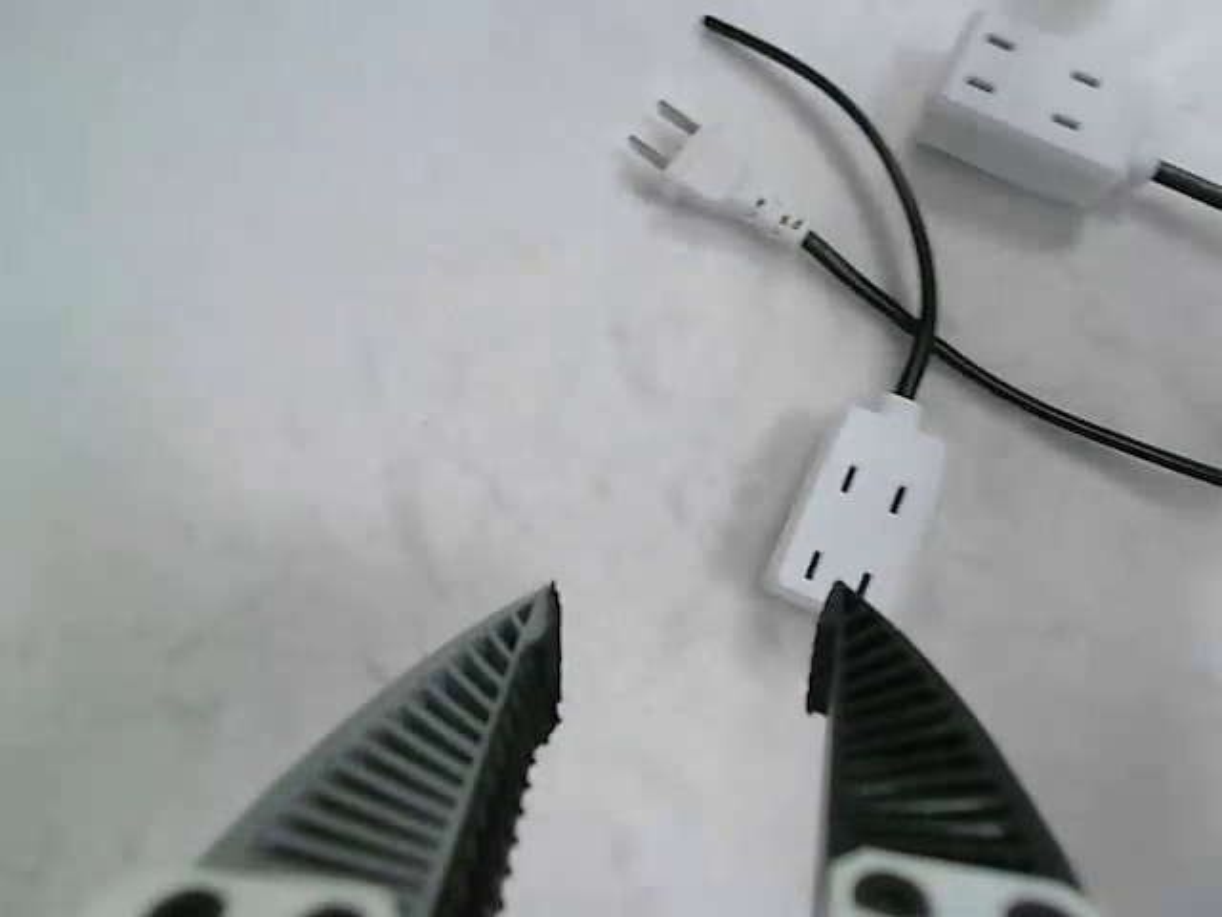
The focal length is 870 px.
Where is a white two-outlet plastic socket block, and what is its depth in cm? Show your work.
Location: (860, 501)
Endpoints: (802, 486), (925, 529)
Span in the image = √((925 − 802)² + (529 − 486)²) = 130 px
True span ≈ 2.7 cm
Distance from the camera = focal length × true span / span in the image = 870 × 2.7 / 130 = 18.1 cm
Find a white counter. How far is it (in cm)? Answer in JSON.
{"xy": [287, 346], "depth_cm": 21.3}
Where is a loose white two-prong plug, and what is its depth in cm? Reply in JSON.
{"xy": [713, 167], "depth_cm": 20.2}
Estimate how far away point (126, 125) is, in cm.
22.0
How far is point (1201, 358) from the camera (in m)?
0.196
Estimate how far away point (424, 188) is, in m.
0.212
